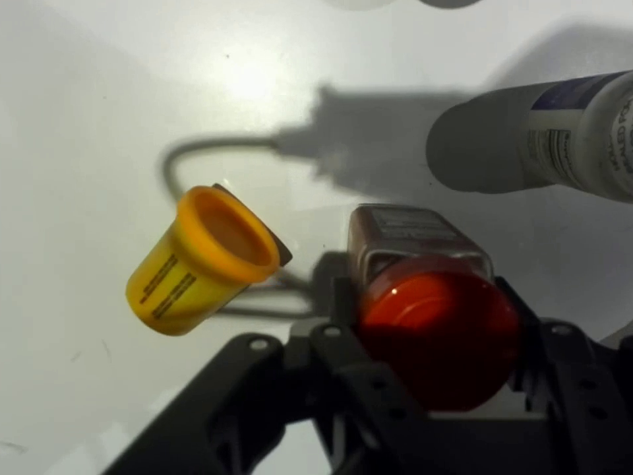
Can you estimate how far the spot at column 477, row 150 is from the spot at column 446, row 23 (cm)? Answer in JSON. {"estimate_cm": 5.8}
How big is the depth gap between the spot at column 446, row 23 and the spot at column 394, row 270 (cm)? Answer in JSON. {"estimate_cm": 7.2}
Report the depth value at the spot at column 223, row 363. In cm, please. Answer in JSON. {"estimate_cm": 11.0}
Checking: how far is the spot at column 592, row 298 from my camera right now (cm)? Answer in JSON. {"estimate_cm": 24.3}
